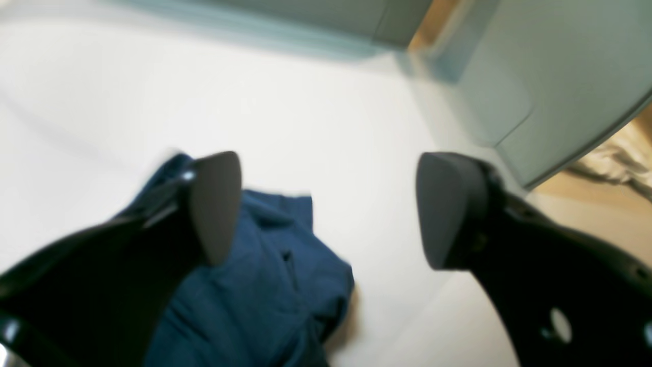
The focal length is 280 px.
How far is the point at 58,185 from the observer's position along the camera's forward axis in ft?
0.842

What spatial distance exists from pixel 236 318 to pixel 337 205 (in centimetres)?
15.9

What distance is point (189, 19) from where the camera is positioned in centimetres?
49.8

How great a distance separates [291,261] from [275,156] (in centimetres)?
14.2

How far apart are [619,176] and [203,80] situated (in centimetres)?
84.9

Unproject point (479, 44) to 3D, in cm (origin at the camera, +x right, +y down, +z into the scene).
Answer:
(29.0, -27.9, 54.0)

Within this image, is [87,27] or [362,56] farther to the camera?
[362,56]

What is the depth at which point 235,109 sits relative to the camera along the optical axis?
1.258ft

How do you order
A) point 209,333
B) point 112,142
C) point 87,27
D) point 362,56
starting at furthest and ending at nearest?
point 362,56
point 87,27
point 112,142
point 209,333

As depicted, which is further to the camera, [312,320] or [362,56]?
[362,56]

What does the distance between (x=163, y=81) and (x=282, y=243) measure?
292 millimetres

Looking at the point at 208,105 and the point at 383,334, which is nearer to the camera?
the point at 383,334

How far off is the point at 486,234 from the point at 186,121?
1.200 feet

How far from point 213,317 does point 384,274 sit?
0.169m

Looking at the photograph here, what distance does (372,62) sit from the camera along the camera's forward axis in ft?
1.868

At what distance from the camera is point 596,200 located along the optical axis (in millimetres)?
535

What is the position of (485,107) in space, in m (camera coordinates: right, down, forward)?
(0.299, -0.153, 0.536)

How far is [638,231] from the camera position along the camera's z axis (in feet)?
1.674

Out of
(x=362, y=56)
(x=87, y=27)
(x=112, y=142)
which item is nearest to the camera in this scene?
(x=112, y=142)

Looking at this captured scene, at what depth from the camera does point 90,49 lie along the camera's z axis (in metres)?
0.386

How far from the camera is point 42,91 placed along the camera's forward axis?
1.047 ft

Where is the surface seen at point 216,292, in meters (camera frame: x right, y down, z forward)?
(-0.095, 0.087, 0.228)

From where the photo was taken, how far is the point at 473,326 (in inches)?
11.26
